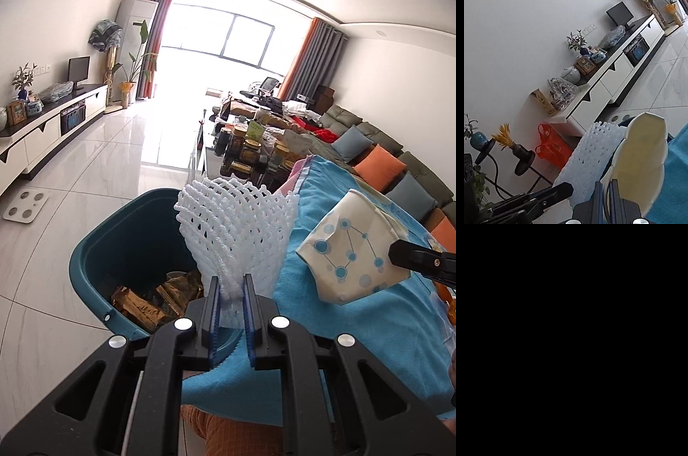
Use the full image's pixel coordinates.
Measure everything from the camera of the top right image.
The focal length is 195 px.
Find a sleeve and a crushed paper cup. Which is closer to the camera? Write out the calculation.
Sleeve: at (593, 154), depth ≈ 22.1 cm
Crushed paper cup: at (642, 161), depth ≈ 13.3 cm
Compare the depths: 13.3 < 22.1
Closer to the camera: crushed paper cup
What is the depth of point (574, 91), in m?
1.75
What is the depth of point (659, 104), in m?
1.55
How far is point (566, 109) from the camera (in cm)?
167.5
